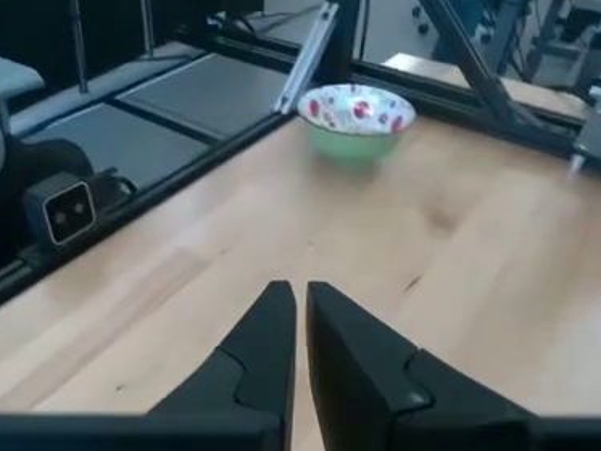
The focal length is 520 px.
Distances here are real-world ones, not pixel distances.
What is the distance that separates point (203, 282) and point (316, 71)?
46.4cm

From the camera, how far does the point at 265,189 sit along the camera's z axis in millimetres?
572

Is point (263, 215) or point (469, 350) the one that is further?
point (263, 215)

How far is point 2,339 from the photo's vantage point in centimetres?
35.6

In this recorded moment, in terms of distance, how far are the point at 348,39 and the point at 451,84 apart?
16.3 cm

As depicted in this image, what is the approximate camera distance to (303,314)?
8.8cm

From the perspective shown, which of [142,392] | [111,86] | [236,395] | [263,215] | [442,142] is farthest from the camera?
[111,86]

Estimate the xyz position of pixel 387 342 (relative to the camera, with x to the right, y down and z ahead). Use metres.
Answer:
(0.012, 0.017, 0.079)

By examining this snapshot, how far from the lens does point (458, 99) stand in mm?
769

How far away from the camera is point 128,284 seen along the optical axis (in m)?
0.423

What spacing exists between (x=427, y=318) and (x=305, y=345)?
0.367 m

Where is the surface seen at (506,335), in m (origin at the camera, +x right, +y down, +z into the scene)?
(0.159, 0.086, 0.431)

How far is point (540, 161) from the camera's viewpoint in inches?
26.70

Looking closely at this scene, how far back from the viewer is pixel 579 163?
2.145ft

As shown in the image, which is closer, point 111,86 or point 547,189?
point 547,189

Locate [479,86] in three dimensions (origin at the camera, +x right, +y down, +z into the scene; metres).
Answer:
(0.228, -0.180, 0.714)

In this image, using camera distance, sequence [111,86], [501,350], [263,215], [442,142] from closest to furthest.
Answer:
1. [501,350]
2. [263,215]
3. [442,142]
4. [111,86]

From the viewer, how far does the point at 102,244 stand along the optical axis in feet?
1.509

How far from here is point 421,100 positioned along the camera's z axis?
0.756 metres

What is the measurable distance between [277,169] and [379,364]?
21.45 inches

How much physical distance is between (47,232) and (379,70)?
57.0 cm

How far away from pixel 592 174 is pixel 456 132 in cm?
16.4

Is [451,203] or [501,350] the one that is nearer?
[501,350]
